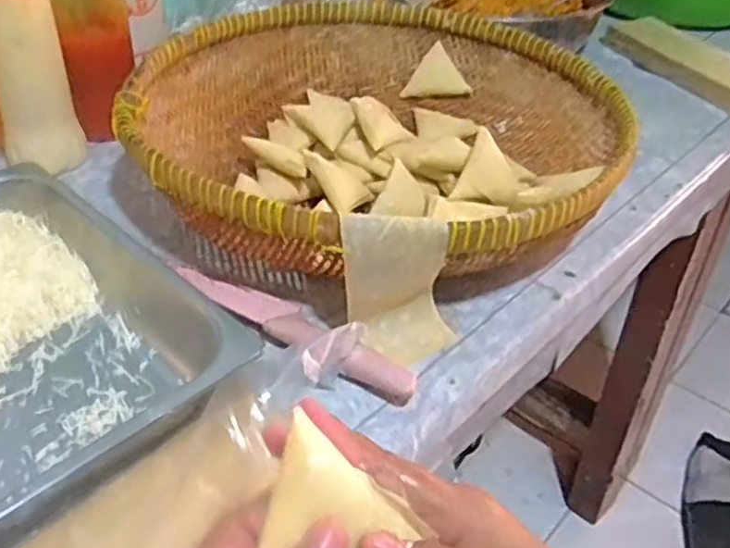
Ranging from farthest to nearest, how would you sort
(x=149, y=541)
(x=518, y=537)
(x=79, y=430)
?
1. (x=79, y=430)
2. (x=149, y=541)
3. (x=518, y=537)

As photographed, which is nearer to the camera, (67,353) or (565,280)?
(67,353)

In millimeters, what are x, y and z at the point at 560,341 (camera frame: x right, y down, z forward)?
(163, 56, 631)

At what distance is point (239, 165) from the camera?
71.4 cm

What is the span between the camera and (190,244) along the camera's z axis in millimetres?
624

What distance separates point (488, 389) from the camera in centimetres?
53.5

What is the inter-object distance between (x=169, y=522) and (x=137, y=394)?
124 mm

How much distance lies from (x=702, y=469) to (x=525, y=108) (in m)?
0.91

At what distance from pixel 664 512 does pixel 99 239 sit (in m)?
1.22

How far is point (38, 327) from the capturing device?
536 millimetres

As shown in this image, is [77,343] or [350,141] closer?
[77,343]

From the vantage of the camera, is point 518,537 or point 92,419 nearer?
point 518,537

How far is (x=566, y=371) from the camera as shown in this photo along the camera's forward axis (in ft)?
4.42

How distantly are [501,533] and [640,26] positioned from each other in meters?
0.87

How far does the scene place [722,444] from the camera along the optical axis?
144.3cm

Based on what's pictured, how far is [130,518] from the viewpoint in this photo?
1.308 feet

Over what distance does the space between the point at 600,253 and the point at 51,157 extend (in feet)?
1.72

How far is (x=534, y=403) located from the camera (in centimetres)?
137.2

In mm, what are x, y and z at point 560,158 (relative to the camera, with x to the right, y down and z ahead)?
(186, -111, 717)

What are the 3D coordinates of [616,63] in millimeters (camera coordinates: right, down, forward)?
(336, -283, 1004)

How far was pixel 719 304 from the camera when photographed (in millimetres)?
1776

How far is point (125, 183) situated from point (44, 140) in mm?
87

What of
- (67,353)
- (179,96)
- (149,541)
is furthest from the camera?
(179,96)
